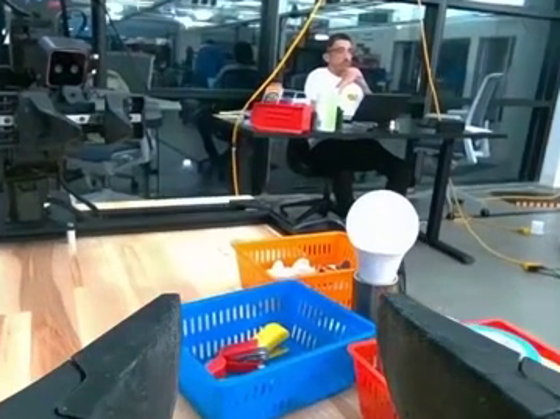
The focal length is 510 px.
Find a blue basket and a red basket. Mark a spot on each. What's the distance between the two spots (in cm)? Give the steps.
Blue basket: at (245, 399), depth ≈ 34.3 cm
Red basket: at (276, 117), depth ≈ 264.6 cm
Gap in the image plane ≈ 71.6 cm
Depth gap = 264.6 - 34.3 = 230.3 cm
Distance = √(gap in the image plane² + depth gap²) = √(71.6² + 230.3²) = 241.2 cm
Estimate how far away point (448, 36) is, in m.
4.16
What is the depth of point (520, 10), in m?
4.27
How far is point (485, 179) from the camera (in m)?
4.75
